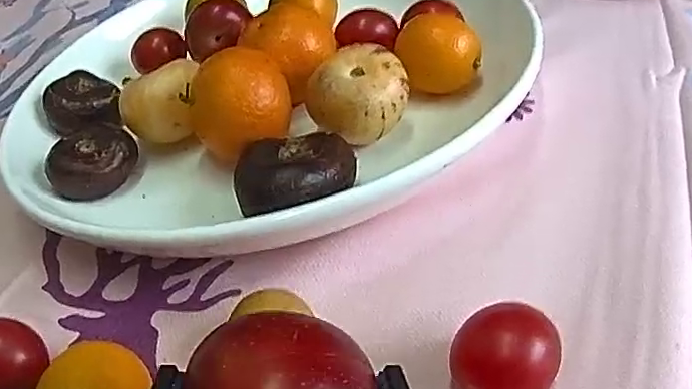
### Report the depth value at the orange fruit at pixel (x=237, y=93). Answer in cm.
22.6 centimeters

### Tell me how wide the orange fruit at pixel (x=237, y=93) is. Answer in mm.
40 millimeters

